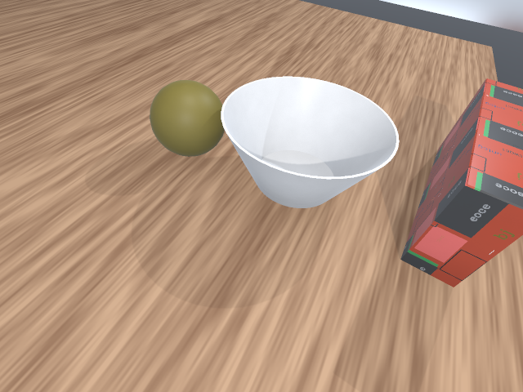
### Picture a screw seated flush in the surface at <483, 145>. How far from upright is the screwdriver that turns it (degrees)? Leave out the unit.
0

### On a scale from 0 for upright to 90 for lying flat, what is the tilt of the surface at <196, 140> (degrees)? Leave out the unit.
1

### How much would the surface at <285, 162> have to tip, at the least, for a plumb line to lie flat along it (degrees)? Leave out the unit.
90

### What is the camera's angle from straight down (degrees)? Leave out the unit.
43

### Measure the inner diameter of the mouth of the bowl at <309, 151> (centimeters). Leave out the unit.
13.3

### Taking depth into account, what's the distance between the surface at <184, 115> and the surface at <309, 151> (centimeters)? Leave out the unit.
12.9

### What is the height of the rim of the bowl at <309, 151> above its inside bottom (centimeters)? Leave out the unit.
6.2

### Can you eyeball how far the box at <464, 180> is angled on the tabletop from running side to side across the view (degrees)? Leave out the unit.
57

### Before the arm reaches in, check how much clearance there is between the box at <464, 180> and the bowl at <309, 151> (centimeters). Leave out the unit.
4.0

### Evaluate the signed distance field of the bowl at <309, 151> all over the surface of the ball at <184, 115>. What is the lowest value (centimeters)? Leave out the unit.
1.4

